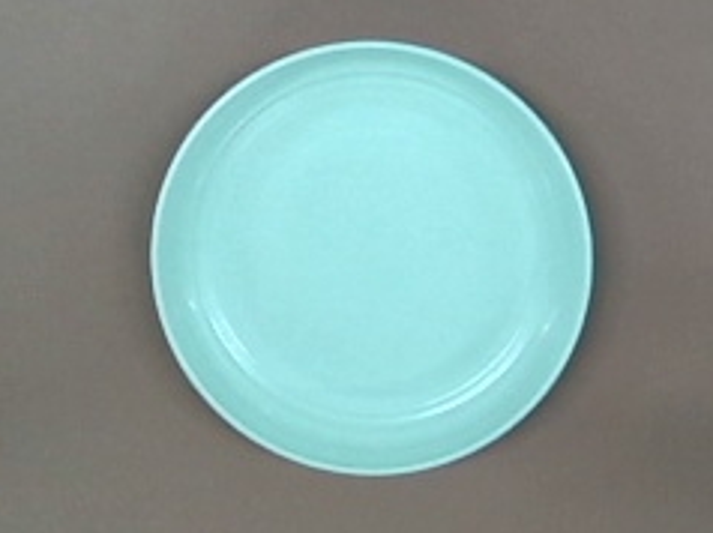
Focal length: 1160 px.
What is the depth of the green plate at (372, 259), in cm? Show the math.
True size ~ 20.0 cm
Edges: (151, 259), (594, 259)
Size in the image = 594 - 151 = 443 px
Distance = focal length * true size / size in the image = 1160 * 20.0 / 443 = 52.4 cm
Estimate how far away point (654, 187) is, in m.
0.54
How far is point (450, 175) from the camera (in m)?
0.53
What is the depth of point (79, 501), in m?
0.56
